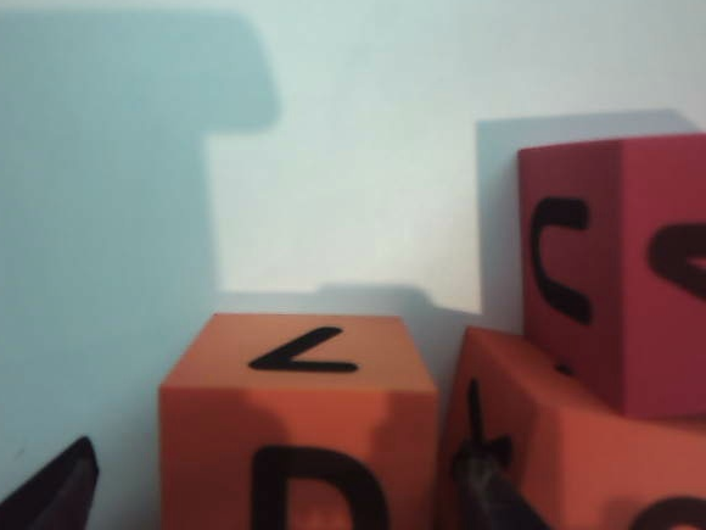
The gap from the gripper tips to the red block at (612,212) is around 0.074 metres.
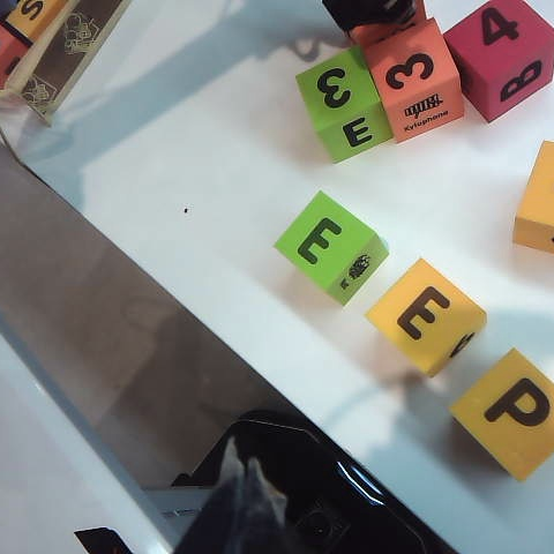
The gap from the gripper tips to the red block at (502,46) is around 0.329 metres.
